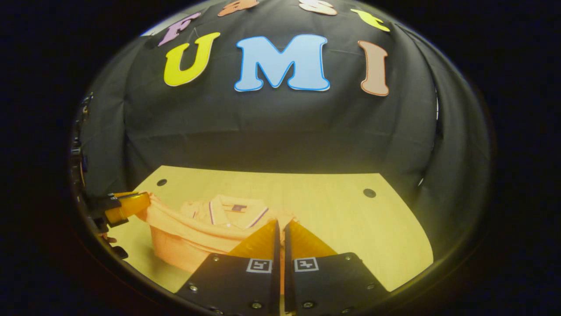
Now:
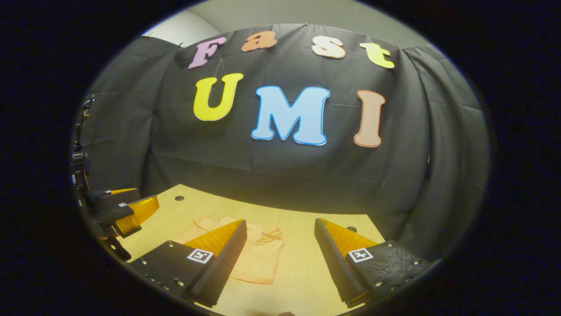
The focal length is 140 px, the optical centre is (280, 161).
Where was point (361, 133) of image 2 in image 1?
[368, 80]
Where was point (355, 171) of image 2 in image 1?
[364, 123]
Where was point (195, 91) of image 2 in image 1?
[165, 61]
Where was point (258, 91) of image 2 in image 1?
[239, 43]
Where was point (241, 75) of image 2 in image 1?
[217, 33]
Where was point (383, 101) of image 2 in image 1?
[385, 54]
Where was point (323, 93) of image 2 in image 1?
[319, 39]
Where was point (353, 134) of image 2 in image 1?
[360, 81]
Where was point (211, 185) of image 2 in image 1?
[196, 159]
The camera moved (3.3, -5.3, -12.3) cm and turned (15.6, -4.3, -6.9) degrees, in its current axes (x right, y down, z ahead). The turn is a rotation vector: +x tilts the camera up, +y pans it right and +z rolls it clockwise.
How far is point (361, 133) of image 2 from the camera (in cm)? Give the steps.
Same point in image 1: (368, 80)
Lens distortion: too large to triangulate
Depth ≈ 54.3 cm
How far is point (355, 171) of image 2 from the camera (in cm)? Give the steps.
Same point in image 1: (364, 123)
Lens distortion: too large to triangulate
Depth ≈ 58.9 cm
